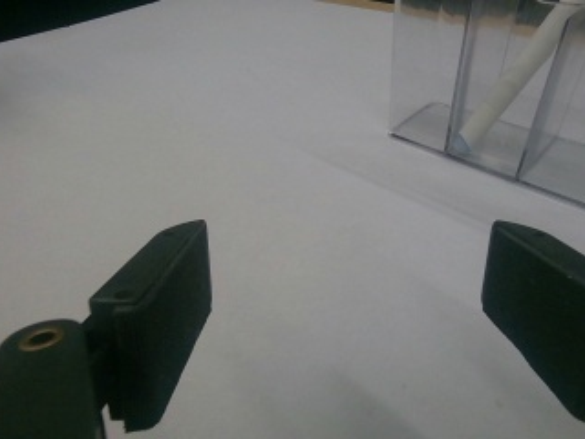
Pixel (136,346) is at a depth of six centimetres.
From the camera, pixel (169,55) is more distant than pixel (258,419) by twenty-eight centimetres.
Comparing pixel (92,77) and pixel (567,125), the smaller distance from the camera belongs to pixel (567,125).
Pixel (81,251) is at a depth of twenty centimetres.
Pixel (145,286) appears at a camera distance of seven centimetres.
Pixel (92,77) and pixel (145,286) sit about thirty-nine centimetres from each other.
